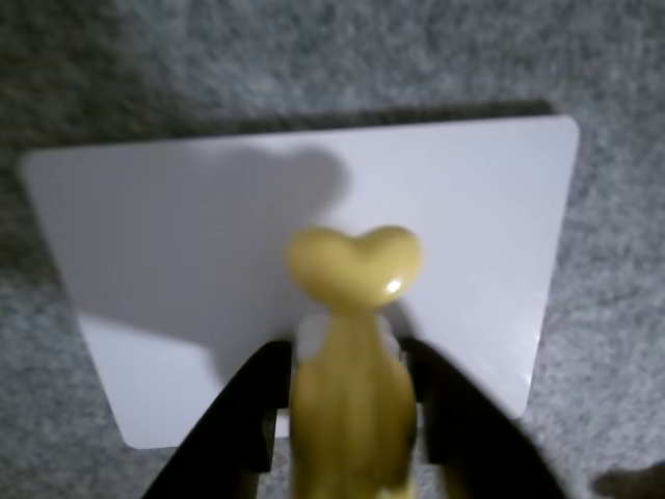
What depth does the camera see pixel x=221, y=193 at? Approx. 0.048 meters.
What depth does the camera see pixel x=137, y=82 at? Approx. 0.040 meters.
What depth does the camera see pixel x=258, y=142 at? Approx. 0.044 meters.
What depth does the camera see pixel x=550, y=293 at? Approx. 0.061 meters.
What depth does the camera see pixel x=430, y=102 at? Approx. 0.042 meters.
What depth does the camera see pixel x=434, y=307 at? Approx. 0.061 meters.
